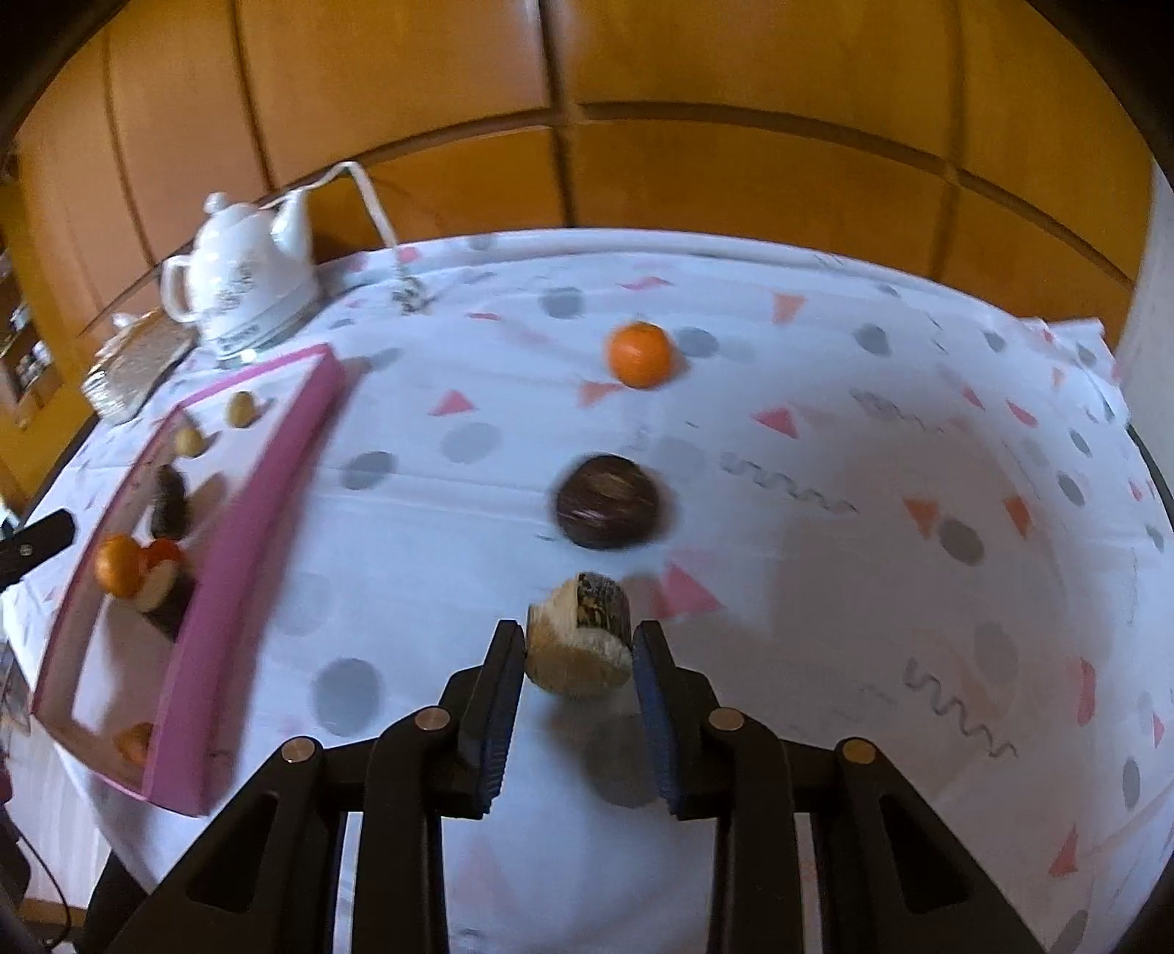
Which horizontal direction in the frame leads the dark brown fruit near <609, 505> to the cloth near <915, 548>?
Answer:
Right.
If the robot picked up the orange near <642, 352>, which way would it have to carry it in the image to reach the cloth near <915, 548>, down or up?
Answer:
Down.
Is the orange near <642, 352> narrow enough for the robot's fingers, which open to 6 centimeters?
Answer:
Yes.
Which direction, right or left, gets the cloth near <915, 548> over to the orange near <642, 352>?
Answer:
Left.
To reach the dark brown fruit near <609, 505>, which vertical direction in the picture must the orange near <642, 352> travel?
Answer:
Down.
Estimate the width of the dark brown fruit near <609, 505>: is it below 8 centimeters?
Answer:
Yes.
